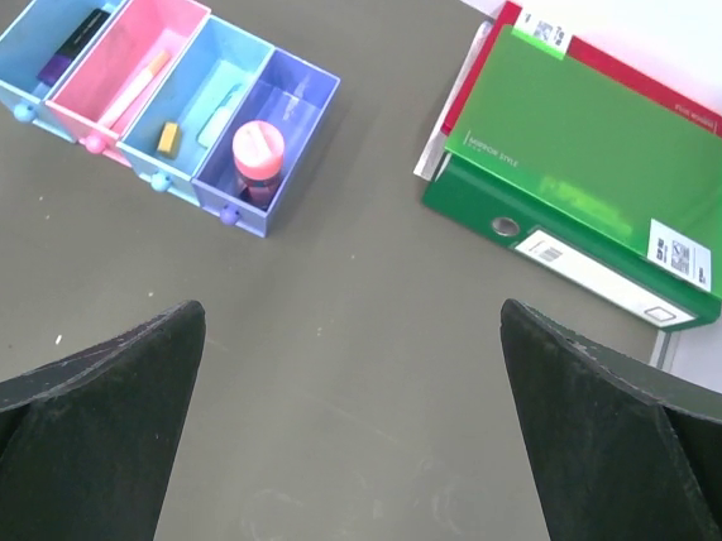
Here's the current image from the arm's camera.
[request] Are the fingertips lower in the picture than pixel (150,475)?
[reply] No.
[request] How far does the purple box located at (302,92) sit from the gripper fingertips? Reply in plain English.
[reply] Measured from the fingertips, the purple box located at (302,92) is 17.4 inches away.
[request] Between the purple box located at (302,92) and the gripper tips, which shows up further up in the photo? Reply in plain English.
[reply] The purple box located at (302,92) is further up in the photo.
